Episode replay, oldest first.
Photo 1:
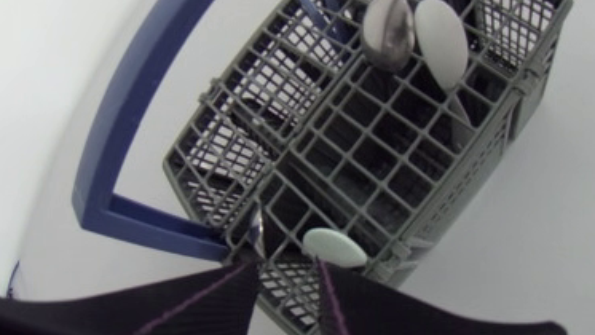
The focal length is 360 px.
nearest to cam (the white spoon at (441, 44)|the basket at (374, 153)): white spoon
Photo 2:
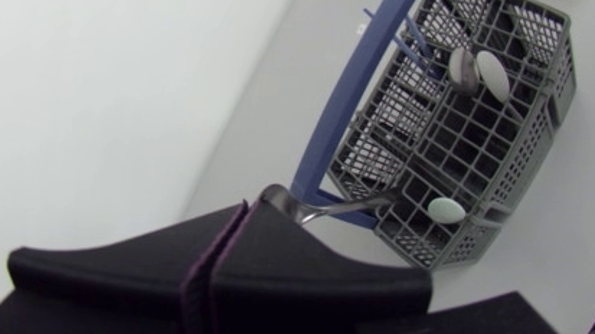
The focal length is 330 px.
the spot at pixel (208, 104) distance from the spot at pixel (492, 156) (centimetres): 65
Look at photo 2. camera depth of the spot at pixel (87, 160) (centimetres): 65
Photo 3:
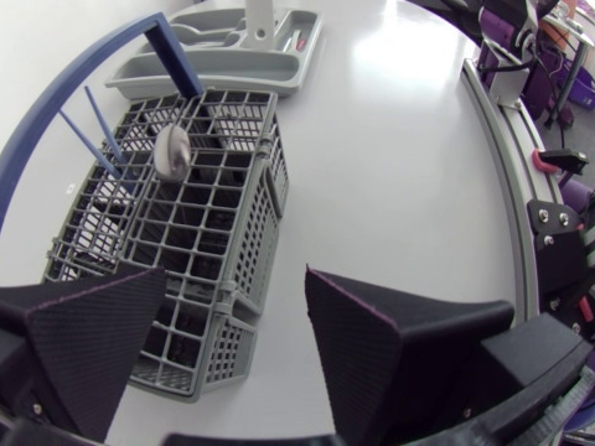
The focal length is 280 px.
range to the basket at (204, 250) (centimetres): 16
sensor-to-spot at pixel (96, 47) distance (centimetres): 9
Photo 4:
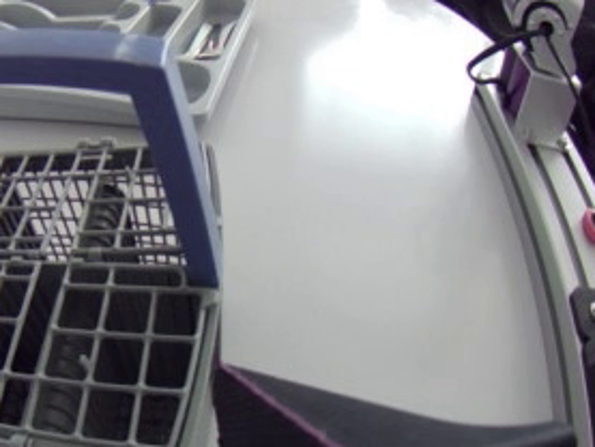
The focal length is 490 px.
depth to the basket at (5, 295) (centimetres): 16
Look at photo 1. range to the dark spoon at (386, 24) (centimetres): 14
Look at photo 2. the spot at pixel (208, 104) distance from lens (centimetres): 73
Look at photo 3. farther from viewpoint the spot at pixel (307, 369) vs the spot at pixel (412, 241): spot at pixel (412, 241)
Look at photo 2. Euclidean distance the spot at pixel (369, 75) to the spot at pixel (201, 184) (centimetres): 69
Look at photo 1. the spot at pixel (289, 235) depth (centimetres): 17
